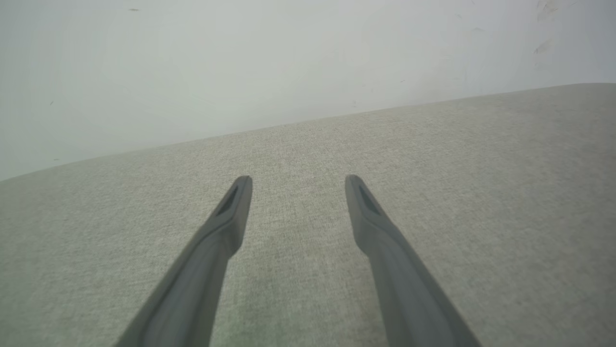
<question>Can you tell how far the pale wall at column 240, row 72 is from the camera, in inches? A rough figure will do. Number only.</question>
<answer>17</answer>
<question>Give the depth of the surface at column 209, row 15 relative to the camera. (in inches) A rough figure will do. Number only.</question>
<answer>15</answer>
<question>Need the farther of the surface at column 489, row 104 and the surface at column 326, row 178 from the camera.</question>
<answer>surface at column 489, row 104</answer>
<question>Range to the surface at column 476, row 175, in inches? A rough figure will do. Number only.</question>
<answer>7</answer>
